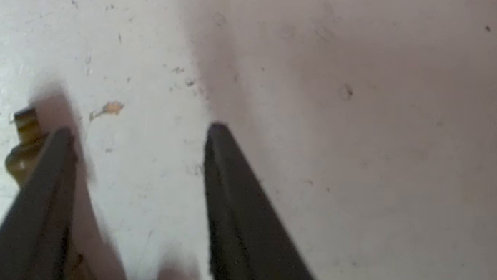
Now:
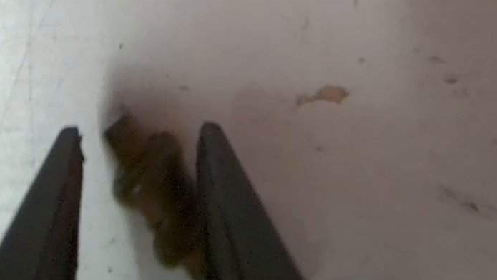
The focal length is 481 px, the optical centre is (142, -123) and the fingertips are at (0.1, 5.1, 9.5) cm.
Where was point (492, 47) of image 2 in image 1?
[213, 54]
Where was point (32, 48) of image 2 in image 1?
out of view
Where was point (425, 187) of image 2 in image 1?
[184, 167]
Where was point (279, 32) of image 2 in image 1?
[72, 69]
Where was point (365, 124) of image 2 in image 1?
[137, 126]
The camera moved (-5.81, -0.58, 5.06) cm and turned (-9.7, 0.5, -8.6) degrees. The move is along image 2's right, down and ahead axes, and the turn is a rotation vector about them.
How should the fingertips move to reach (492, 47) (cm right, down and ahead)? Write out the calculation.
Match in image 1: (213, 54)
Lens distortion: small
Without the rotation = (213, 54) rotated by (9.7, -0.5, 8.6) degrees = (185, -26)
Shift in x = 185 − 492 = -307 px
Pixels from centre = 185 − 142 = 43 px
Depth = (focal length × move right − pixels from centre × move ahead) ÷ shift = (481 × (-5.81) − 43 × 5.06) ÷ (-307) = (-2794.61 − 217.58) ÷ (-307) = -3012.19 ÷ (-307) = 9.8 cm
Right of the camera ≈ 7.2 cm
Down from the camera ≈ 3.2 cm
From the fingertips = (right, down, depth) − fingertips = (7.2, 3.2, 9.8) − (0.1, 5.1, 9.5) = (7.1, -1.9, 0.3) cm
Between the fingers? no
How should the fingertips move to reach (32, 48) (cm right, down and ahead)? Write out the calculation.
Match in image 1: out of view, so can't triangulate
Depth by eye ≈ 10.7 cm
Right of the camera ≈ -2.4 cm
Down from the camera ≈ 3.5 cm
From the fingertips = (right, down, depth) − fingertips = (-2.4, 3.5, 10.7) − (0.1, 5.1, 9.5) = (-2.5, -1.6, 1.2) cm
Between the fingers? no
